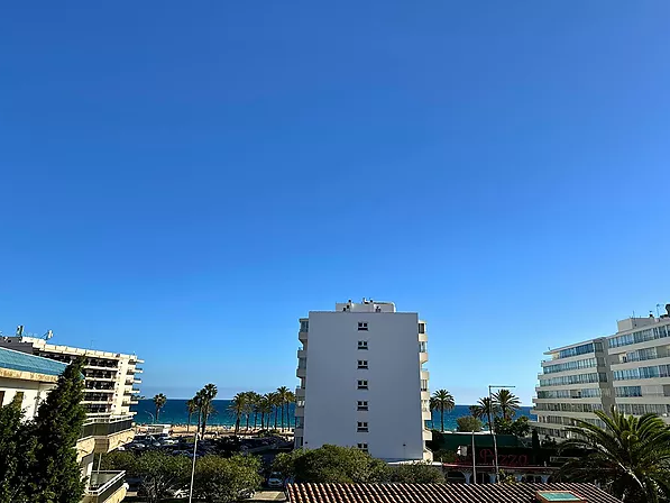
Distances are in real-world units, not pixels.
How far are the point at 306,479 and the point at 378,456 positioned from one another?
59.3 ft

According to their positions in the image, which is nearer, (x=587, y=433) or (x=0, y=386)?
(x=0, y=386)

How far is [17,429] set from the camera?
15.4 m

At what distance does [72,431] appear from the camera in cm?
1639

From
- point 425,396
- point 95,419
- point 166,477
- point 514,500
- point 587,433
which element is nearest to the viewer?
point 514,500

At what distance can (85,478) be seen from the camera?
1718 centimetres

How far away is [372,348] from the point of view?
5941cm

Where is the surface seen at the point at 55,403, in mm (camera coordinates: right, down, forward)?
(-9121, 4980, 16262)

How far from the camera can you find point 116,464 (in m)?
41.7

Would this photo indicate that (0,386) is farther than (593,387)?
No

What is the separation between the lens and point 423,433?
56.0 metres

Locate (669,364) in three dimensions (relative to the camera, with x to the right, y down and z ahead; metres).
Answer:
(40.70, 13.78, 60.87)

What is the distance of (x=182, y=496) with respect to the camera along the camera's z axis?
1763 inches

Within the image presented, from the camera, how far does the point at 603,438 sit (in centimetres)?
3040

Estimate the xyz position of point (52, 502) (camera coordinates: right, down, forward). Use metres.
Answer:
(-8.77, 7.79, 15.45)

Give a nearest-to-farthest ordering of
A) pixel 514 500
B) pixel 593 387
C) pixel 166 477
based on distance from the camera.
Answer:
pixel 514 500 → pixel 166 477 → pixel 593 387

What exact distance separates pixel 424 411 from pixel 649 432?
29683 millimetres

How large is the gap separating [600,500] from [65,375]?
20.2 meters

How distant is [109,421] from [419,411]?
3846 cm

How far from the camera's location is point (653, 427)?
3085 centimetres

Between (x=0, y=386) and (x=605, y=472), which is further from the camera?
(x=605, y=472)

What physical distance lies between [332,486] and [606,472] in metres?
19.8

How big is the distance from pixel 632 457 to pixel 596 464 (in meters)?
2.01
